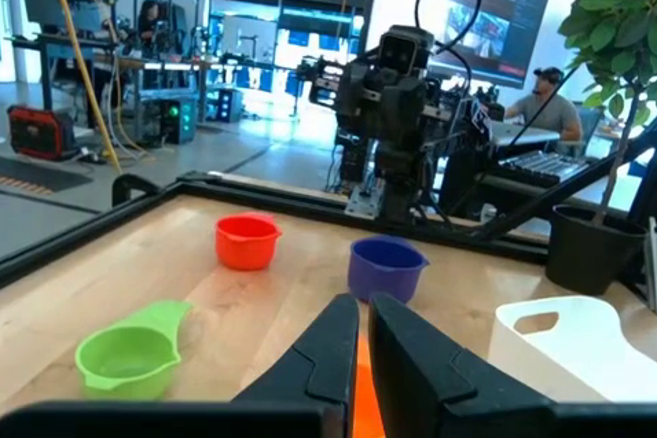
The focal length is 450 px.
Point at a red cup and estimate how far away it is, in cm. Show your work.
Position in the image: (242, 228)
Opposite edges: (216, 241), (275, 241)
Size in the image = 275 − 216 = 59 px
Actual size ≈ 6.8 cm
Depth = focal length × actual size ÷ size in the image = 450 × 6.8 ÷ 59 = 51.9 cm
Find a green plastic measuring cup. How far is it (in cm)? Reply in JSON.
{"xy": [127, 354], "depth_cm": 33.6}
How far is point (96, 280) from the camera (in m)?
0.45
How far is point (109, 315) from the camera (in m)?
0.40
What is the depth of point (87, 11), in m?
3.58
